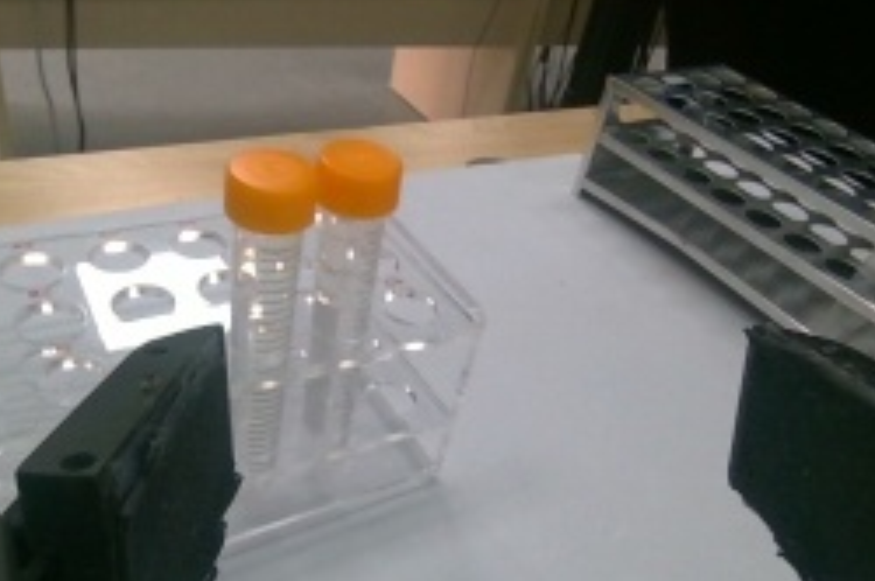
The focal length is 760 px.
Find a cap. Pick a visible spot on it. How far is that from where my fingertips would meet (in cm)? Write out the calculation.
Where the fingertips would meet: pixel (472, 377), depth ~ 11.2 cm
Cap: pixel (267, 176), depth ~ 16.8 cm
Forward = object depth - fingertip depth = 16.8 - 11.2 = 5.6 cm
Right of the fingertips ~ -4.0 cm
Down from the fingertips ~ -4.3 cm
Total distance = sqrt(forward**2 + right**2 + down**2) = sqrt(5.6**2 + (-4.0)**2 + (-4.3)**2) = 8.1 cm
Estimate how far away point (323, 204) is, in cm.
18.1
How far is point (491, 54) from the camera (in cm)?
174.0
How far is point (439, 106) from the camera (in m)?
2.175
